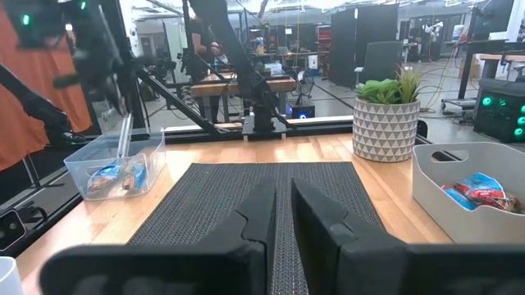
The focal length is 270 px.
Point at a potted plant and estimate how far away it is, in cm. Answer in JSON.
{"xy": [387, 102], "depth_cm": 53.8}
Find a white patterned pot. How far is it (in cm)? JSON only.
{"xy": [385, 122], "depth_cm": 53.0}
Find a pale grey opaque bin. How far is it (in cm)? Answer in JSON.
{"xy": [486, 224], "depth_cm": 27.7}
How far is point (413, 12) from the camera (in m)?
4.02
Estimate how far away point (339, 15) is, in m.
4.12
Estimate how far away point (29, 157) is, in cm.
223.0
